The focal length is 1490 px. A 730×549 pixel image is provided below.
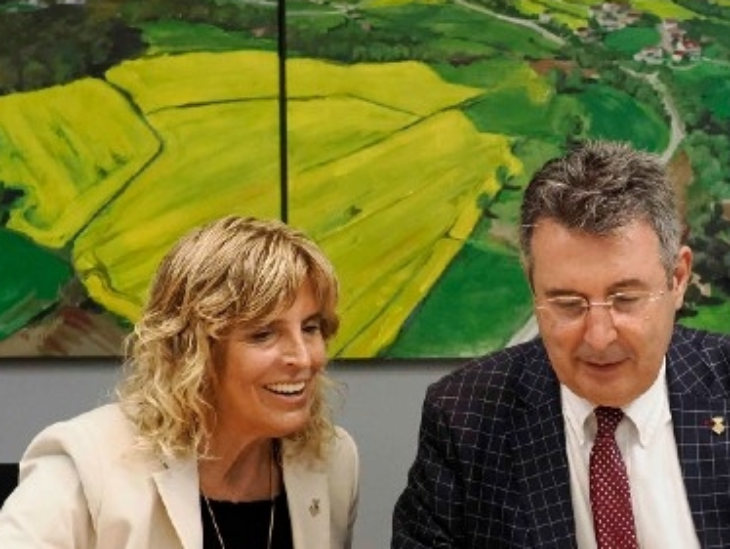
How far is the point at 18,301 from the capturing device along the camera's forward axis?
3.17 metres

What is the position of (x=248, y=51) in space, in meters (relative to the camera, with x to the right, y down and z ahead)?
(-0.24, -0.46, 3.11)

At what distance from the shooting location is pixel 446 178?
10.2 ft

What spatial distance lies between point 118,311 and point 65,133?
0.38m

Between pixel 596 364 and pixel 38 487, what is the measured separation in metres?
0.75

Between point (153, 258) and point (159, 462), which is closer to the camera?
point (159, 462)

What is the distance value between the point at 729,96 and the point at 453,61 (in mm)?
576

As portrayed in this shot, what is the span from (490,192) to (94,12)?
89cm

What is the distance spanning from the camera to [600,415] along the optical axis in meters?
2.04

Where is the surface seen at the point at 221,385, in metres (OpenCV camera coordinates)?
(-0.20, 0.16, 2.14)

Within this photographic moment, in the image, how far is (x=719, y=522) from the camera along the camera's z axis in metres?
1.99

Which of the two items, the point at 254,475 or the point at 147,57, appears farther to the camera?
the point at 147,57

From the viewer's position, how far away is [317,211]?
3.12m

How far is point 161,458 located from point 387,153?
3.94 ft

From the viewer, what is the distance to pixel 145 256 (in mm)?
3149

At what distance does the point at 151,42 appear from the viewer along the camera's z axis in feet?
10.2

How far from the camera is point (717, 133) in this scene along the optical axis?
10.1 ft

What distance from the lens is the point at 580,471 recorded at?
206 centimetres

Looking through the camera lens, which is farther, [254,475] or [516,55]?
[516,55]

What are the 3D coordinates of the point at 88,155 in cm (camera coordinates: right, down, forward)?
(-56, -24, 314)

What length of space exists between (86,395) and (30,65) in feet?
2.27
